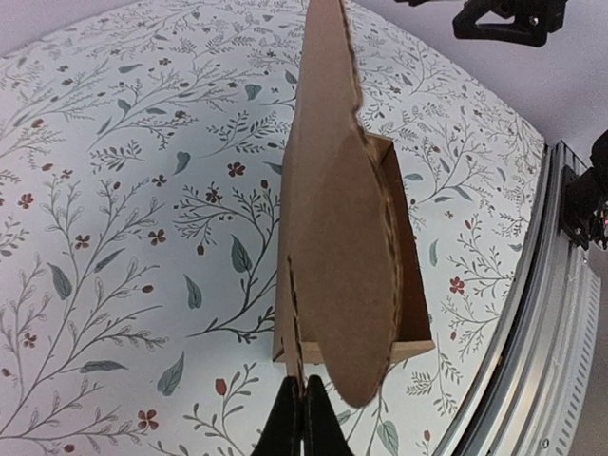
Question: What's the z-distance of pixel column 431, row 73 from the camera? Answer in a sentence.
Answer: From the lens, pixel column 431, row 73 is about 494 mm away.

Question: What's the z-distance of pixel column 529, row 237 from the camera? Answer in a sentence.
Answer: From the lens, pixel column 529, row 237 is about 337 mm away.

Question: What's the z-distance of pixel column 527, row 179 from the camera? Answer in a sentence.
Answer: From the lens, pixel column 527, row 179 is about 403 mm away.

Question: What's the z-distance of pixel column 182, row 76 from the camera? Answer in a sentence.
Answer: From the lens, pixel column 182, row 76 is about 337 mm away.

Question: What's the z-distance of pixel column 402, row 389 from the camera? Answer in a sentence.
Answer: From the lens, pixel column 402, row 389 is about 212 mm away.

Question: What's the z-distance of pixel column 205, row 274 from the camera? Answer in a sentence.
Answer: From the lens, pixel column 205, row 274 is about 226 mm away.

